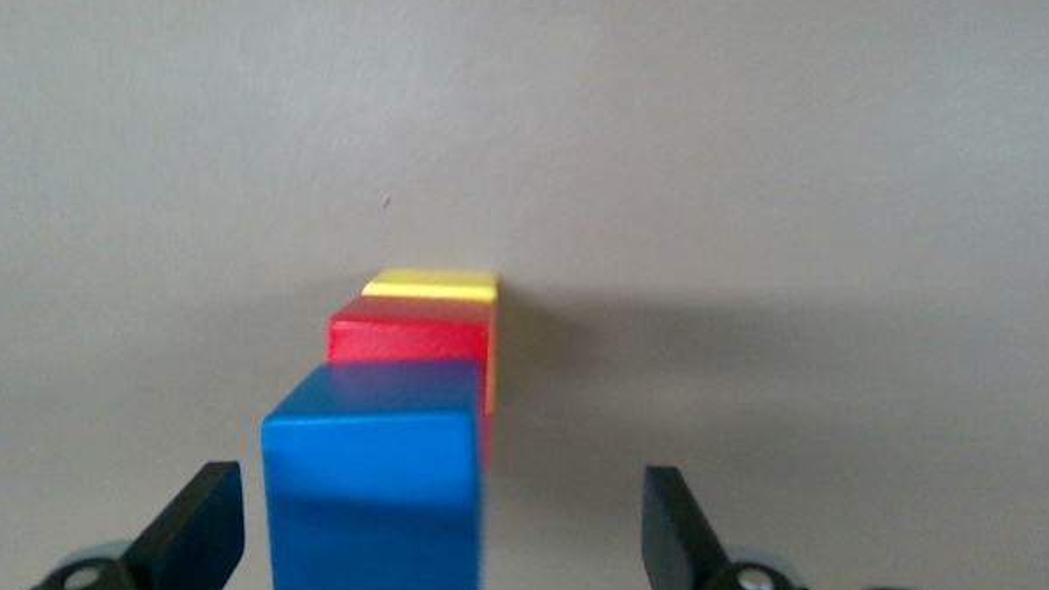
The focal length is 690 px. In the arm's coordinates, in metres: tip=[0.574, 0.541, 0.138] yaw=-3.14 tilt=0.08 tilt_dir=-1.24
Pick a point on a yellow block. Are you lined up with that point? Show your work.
Yellow block: at (394, 281)
Where the gripper would land: (450, 484)
Error right in the image ~ -0.030 m
Error up in the image ~ 0.038 m
Image right, in the arm's axes = (cos(yaw), sin(yaw)) = (cos(-3.14), sin(-3.14)) = (-1.000, -0.002)
Image up, in the arm's axes = (-sin(yaw), cos(yaw)) = (0.002, -1.000)
Move = error right * image right + error up * image up = -0.030 * (-1.000, -0.002) + 0.038 * (0.002, -1.000) = (0.030, -0.038) m
Goal = tip + move = (0.574, 0.541) + (0.030, -0.038) = (0.604, 0.503) m
Distance to move = sqrt(0.030**2 + (-0.038)**2) = 0.048 m
Lined up (within 0.02 m)? 0.048 >= 0.02, so no
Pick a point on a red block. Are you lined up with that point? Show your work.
Red block: at (371, 329)
Where the gripper would land: (450, 484)
Error right in the image ~ -0.027 m
Error up in the image ~ 0.031 m
Image right, in the arm's axes = (cos(yaw), sin(yaw)) = (cos(-3.14), sin(-3.14)) = (-1.000, -0.002)
Image up, in the arm's axes = (-sin(yaw), cos(yaw)) = (0.002, -1.000)
Move = error right * image right + error up * image up = -0.027 * (-1.000, -0.002) + 0.031 * (0.002, -1.000) = (0.027, -0.031) m
Goal = tip + move = (0.574, 0.541) + (0.027, -0.031) = (0.601, 0.510) m
Distance to move = sqrt(0.027**2 + (-0.031)**2) = 0.041 m
Lined up (within 0.02 m)? 0.041 >= 0.02, so no
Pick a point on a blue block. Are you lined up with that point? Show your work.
Blue block: at (371, 446)
Where the gripper would land: (450, 484)
Error right in the image ~ -0.015 m
Error up in the image ~ 0.015 m
Image right, in the arm's axes = (cos(yaw), sin(yaw)) = (cos(-3.14), sin(-3.14)) = (-1.000, -0.002)
Image up, in the arm's axes = (-sin(yaw), cos(yaw)) = (0.002, -1.000)
Move = error right * image right + error up * image up = -0.015 * (-1.000, -0.002) + 0.015 * (0.002, -1.000) = (0.015, -0.015) m
Goal = tip + move = (0.574, 0.541) + (0.015, -0.015) = (0.589, 0.526) m
Distance to move = sqrt(0.015**2 + (-0.015)**2) = 0.021 m
Lined up (within 0.02 m)? 0.021 >= 0.02, so no
